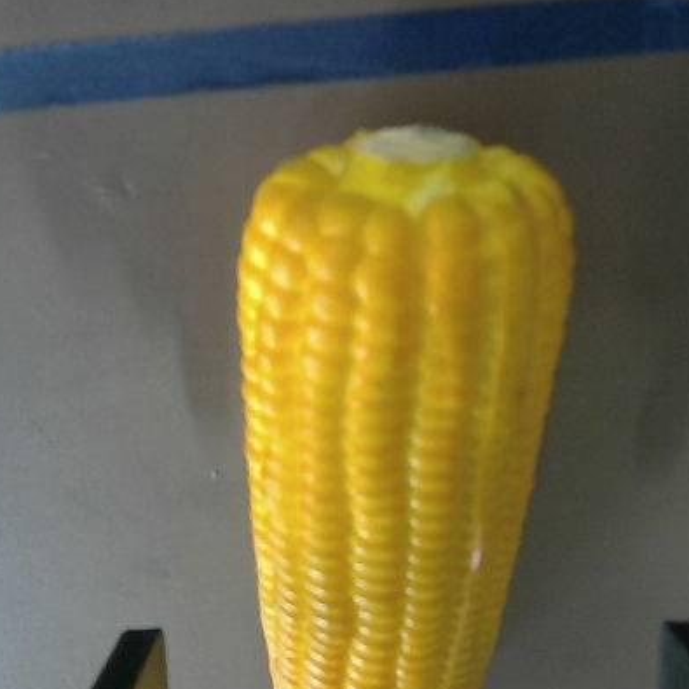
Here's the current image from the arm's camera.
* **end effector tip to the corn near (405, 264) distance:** 3.5 inches
